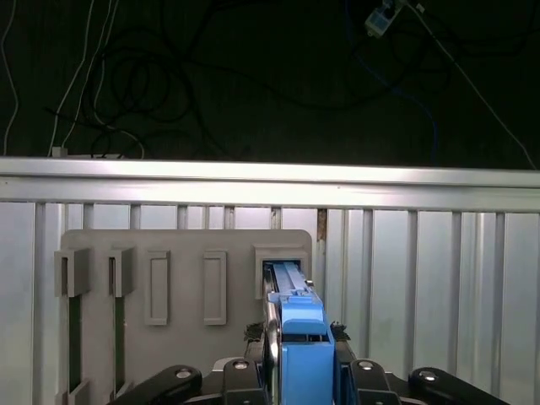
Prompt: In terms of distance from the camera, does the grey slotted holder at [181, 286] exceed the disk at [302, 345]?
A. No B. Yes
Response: B

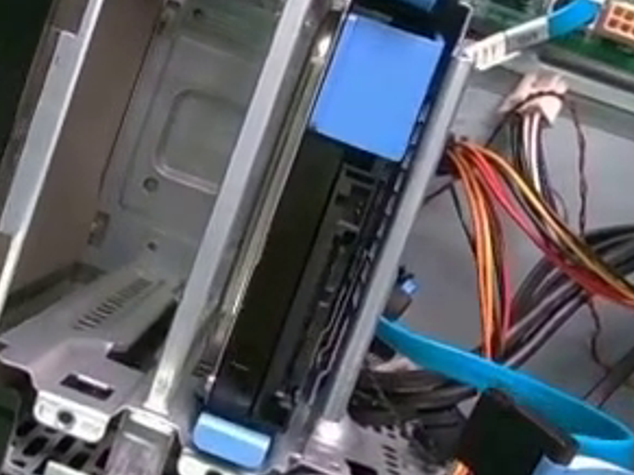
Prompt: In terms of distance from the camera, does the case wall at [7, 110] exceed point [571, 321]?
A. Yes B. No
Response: B

